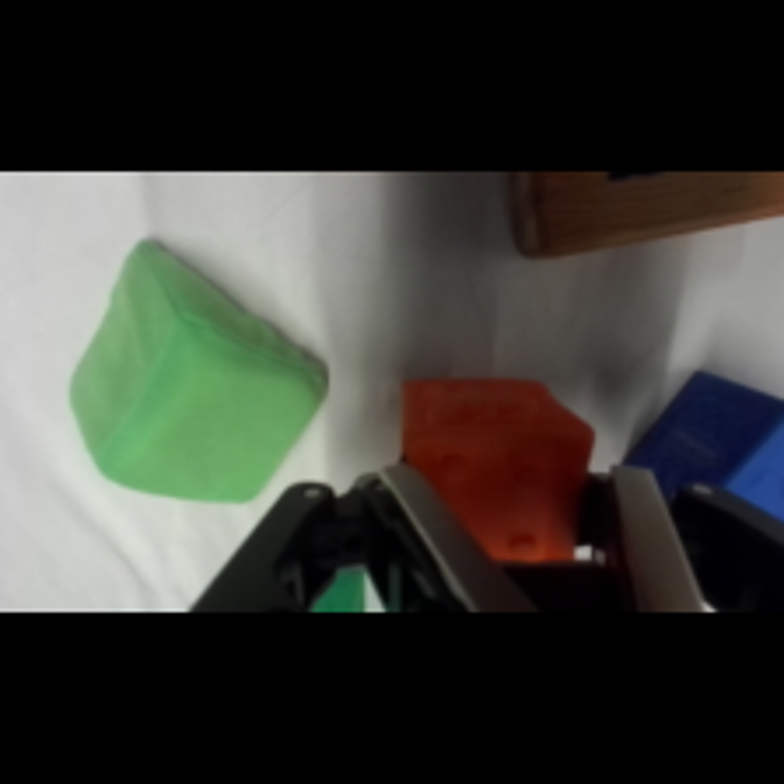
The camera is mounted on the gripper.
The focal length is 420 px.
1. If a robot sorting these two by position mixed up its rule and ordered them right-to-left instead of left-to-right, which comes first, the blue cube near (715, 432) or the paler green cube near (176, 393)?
The blue cube.
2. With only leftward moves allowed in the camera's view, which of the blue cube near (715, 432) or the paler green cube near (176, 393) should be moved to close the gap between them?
The blue cube.
